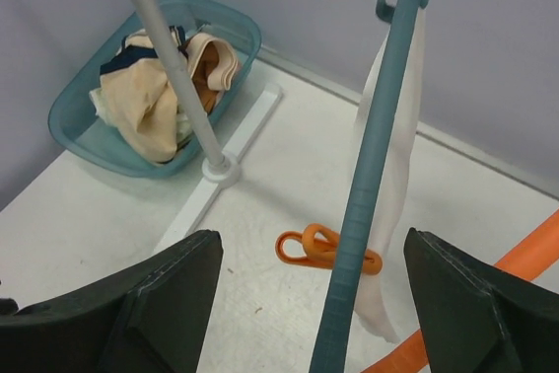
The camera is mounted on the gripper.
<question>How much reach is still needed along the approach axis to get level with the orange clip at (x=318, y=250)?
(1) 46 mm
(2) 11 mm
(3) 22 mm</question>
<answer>2</answer>
